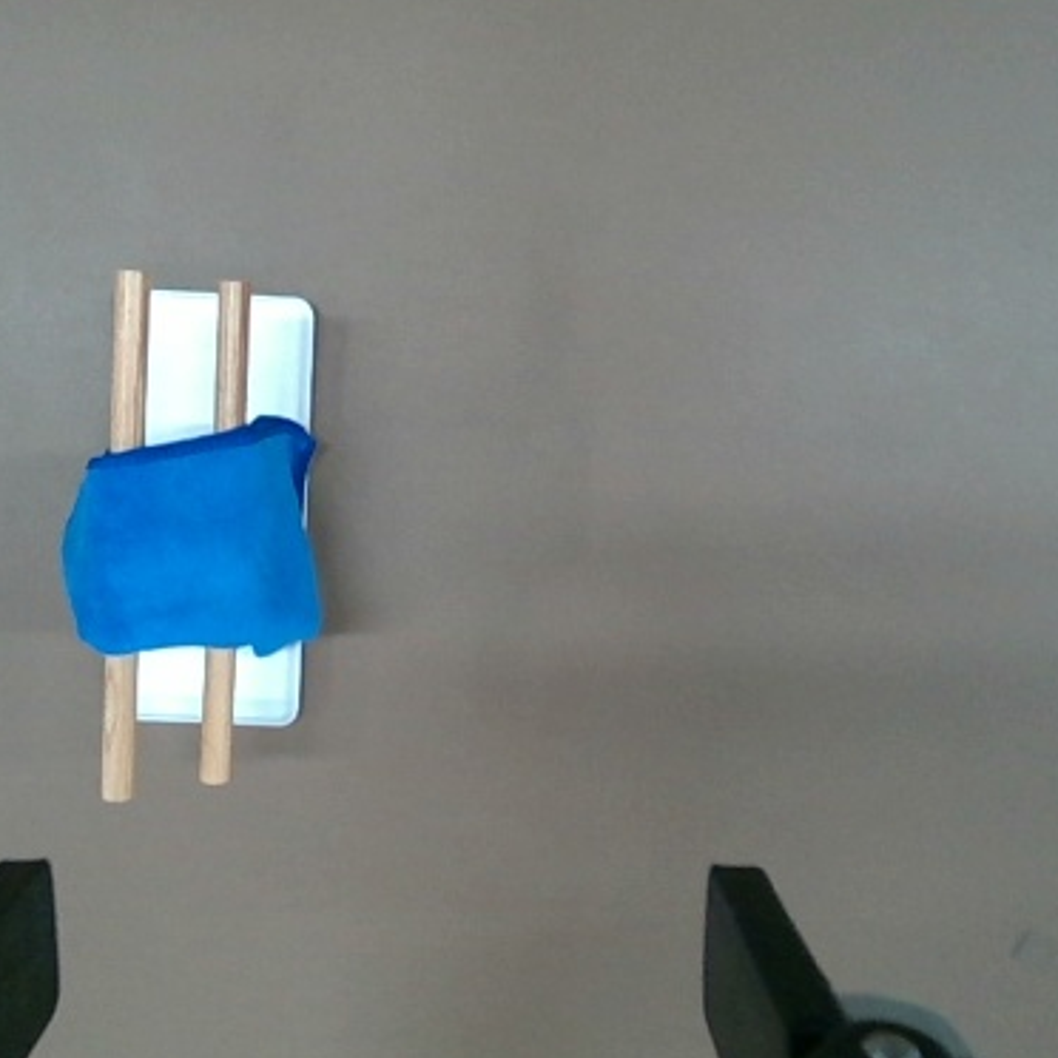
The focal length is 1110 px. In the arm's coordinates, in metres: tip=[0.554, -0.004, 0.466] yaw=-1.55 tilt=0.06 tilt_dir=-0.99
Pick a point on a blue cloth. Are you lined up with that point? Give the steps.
Blue cloth: pixel (186, 544)
Where the gripper would land: (394, 578)
Offset right in the image ~ -0.092 m
Offset up in the image ~ 0.033 m
Image right, in the arm's axes = (cos(yaw), sin(yaw)) = (cos(-1.55), sin(-1.55)) = (0.021, -1.000)
Image up, in the arm's axes = (-sin(yaw), cos(yaw)) = (1.000, 0.021)
Move = offset right * image right + offset up * image up = -0.092 * (0.021, -1.000) + 0.033 * (1.000, 0.021) = (0.031, 0.093) m
Goal = tip + move = (0.554, -0.004) + (0.031, 0.093) = (0.585, 0.089) m
Distance to move = sqrt(0.031**2 + 0.093**2) = 0.098 m
Lined up (within 0.02 m)? 0.098 >= 0.02, so no
